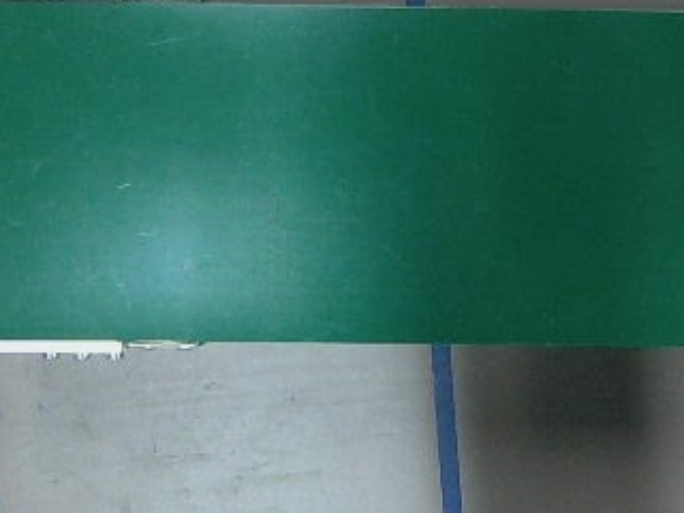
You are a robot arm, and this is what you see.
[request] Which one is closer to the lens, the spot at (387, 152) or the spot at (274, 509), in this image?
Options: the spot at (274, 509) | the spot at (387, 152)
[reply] the spot at (387, 152)
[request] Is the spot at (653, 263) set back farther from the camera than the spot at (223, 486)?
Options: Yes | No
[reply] No
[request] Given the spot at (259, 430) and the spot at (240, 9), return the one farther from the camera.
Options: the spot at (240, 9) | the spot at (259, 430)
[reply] the spot at (259, 430)
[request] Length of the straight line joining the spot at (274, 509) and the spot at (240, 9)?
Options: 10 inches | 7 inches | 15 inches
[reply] 10 inches
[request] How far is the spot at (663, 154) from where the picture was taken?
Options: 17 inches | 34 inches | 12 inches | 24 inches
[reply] 17 inches
